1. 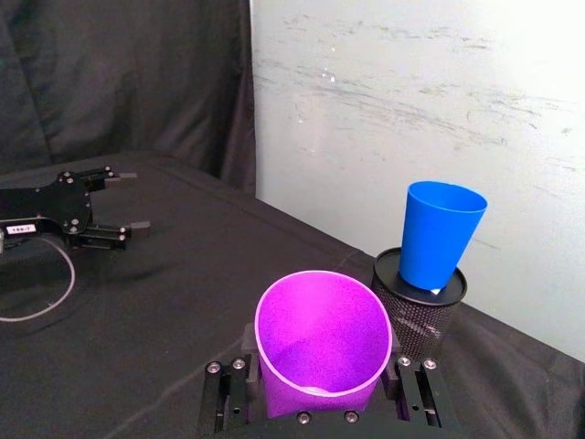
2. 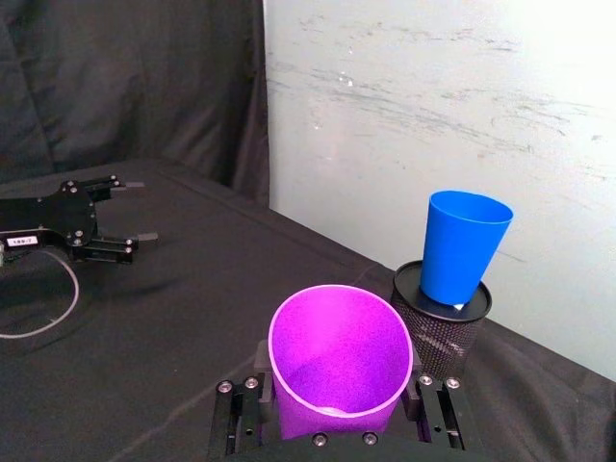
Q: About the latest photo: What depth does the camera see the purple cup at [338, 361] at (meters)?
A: 0.176 metres.
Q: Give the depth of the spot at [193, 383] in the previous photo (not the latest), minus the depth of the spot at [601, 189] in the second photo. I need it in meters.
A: -0.223 metres.
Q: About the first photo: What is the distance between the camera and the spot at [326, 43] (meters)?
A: 0.777 metres.
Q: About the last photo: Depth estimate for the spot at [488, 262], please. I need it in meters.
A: 0.294 metres.
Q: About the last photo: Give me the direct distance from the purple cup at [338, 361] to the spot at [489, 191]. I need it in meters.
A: 0.588 metres.
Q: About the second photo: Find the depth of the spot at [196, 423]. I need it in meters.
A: 0.308 metres.
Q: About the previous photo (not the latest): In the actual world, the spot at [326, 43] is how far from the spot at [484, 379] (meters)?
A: 0.697 metres.
